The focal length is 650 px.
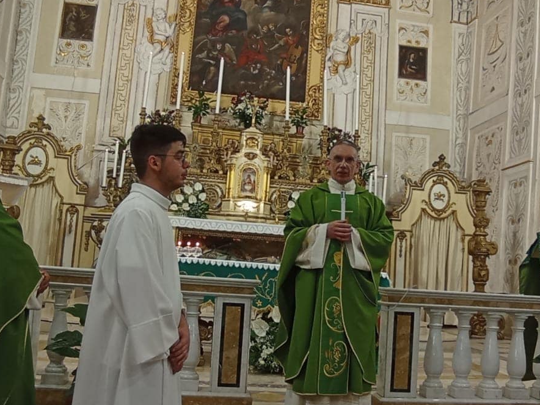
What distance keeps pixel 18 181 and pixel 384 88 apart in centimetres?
672

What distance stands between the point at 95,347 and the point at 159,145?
2.54ft

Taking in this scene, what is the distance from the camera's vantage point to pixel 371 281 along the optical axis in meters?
3.67

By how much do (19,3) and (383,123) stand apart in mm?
5835

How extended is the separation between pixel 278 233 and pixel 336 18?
16.5 ft

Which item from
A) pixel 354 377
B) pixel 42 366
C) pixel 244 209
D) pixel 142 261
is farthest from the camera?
pixel 244 209

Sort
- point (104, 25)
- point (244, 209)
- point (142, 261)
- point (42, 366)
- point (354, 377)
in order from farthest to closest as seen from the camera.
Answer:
point (104, 25), point (244, 209), point (42, 366), point (354, 377), point (142, 261)

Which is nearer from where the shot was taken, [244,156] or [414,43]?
[244,156]

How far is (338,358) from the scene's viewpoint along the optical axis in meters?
3.51

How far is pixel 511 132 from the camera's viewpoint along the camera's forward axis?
9.31 metres

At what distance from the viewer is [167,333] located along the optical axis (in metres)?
2.35

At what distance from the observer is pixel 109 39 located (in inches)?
408

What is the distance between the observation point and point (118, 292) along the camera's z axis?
2.36 meters

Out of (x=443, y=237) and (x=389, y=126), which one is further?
(x=389, y=126)

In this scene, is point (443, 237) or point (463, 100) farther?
point (463, 100)

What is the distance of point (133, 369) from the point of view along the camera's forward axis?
236 centimetres

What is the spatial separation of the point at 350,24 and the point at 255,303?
688cm

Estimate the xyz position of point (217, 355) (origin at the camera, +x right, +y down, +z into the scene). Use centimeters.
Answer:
(-29, 88, 376)

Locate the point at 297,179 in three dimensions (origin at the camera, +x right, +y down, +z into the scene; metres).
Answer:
(0.43, -0.33, 9.59)

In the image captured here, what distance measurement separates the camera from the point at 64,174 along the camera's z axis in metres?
9.10

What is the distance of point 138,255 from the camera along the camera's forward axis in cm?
234

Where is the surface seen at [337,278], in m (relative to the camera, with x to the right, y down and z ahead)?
(0.39, 0.43, 3.64)

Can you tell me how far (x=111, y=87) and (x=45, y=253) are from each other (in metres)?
2.84
